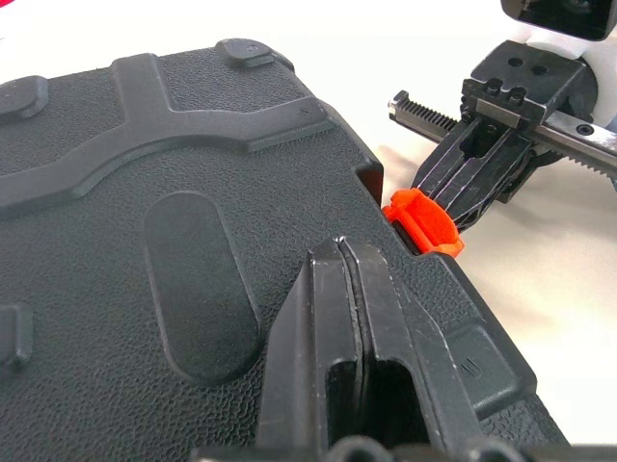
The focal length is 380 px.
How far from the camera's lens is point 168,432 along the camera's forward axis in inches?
3.07

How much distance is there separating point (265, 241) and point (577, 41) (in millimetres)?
143

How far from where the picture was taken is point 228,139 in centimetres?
12.5

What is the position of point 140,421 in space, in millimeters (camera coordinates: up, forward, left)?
(-40, 79, 35)

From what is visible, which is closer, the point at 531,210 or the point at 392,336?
the point at 392,336

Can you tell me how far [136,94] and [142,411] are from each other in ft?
0.353

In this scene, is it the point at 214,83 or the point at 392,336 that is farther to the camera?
the point at 214,83

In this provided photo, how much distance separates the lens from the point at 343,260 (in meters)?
0.083

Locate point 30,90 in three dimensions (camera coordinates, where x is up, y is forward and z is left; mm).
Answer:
(52, 139, 102)

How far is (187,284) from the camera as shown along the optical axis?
0.319 ft

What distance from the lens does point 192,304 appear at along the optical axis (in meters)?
0.094

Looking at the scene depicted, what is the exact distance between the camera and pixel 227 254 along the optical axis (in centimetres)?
10.4

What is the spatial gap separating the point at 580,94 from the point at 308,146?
113 millimetres

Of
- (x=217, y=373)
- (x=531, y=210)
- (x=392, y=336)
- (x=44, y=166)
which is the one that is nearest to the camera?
(x=392, y=336)

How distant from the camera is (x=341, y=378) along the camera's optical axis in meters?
0.059

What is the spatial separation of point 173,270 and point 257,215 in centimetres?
2.9

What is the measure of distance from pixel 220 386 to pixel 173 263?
0.035m

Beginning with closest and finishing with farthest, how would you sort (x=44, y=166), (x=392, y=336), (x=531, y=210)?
(x=392, y=336) < (x=44, y=166) < (x=531, y=210)

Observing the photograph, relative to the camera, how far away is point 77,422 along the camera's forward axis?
81 millimetres

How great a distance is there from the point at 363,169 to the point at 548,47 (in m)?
0.099

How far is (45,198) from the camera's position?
113mm

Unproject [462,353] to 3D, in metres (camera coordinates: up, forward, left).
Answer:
(-0.029, 0.090, -0.037)
